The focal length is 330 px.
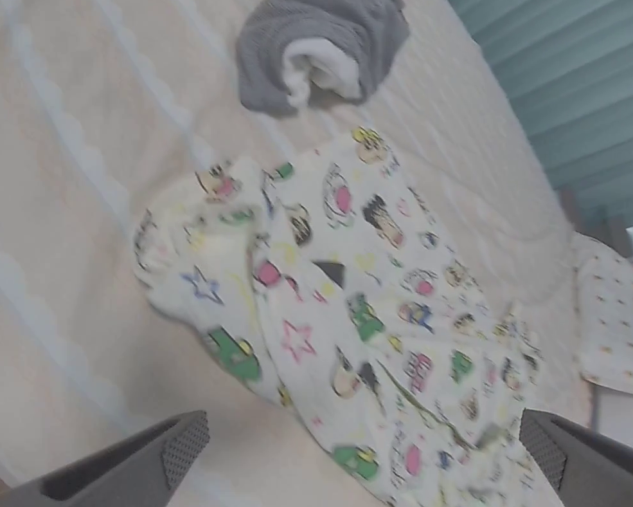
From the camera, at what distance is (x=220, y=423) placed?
0.198 m

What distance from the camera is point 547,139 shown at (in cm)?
132.2

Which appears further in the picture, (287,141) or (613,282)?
(613,282)

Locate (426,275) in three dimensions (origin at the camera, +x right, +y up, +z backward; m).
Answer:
(0.128, -0.026, -0.377)

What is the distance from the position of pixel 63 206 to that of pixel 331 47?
24.0 cm

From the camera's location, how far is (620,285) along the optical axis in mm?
961

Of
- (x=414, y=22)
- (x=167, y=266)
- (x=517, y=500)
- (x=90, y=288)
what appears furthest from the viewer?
(x=414, y=22)

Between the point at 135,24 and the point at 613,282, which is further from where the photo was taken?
the point at 613,282

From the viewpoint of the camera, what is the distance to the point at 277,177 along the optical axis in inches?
11.17

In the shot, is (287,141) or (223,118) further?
(287,141)

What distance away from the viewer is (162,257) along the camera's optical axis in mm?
207

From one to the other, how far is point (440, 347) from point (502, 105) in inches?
38.08

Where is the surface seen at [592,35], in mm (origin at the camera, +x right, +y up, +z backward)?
(1102, 914, -921)

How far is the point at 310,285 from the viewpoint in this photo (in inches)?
8.99

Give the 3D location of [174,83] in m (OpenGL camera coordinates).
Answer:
(-0.116, 0.134, -0.243)

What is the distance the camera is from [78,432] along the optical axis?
0.150 meters

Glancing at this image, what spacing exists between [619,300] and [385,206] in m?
1.185

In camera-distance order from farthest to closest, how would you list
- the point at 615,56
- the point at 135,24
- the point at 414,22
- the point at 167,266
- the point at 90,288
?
1. the point at 615,56
2. the point at 414,22
3. the point at 135,24
4. the point at 167,266
5. the point at 90,288

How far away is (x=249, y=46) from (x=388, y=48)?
168 mm

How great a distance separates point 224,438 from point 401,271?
0.236 meters

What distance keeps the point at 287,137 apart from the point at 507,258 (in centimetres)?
48.7

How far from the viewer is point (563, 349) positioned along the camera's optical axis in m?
0.717

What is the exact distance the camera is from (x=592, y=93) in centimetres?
106.8
